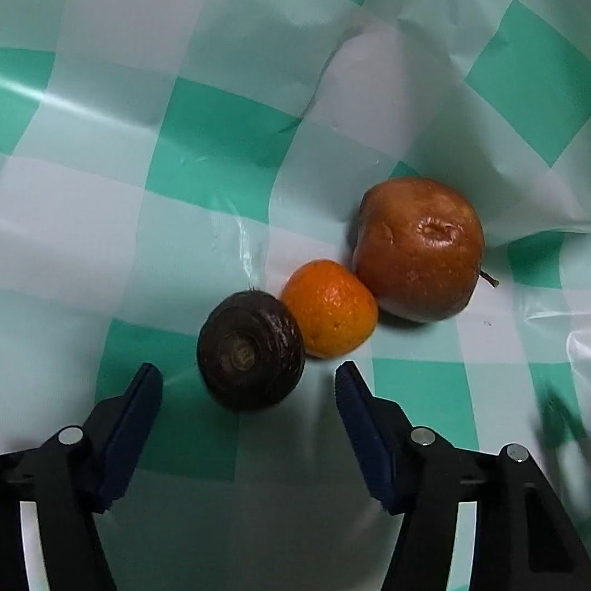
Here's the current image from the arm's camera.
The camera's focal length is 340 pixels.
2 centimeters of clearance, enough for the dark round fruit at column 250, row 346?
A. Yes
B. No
B
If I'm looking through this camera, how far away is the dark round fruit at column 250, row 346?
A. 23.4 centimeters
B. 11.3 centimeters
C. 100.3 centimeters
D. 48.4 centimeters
B
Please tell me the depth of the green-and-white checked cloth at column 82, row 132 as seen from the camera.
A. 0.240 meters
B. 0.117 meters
B
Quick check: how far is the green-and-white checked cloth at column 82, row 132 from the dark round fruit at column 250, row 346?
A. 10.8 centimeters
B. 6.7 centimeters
A
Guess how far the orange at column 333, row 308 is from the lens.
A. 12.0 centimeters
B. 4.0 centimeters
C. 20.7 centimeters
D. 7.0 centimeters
A
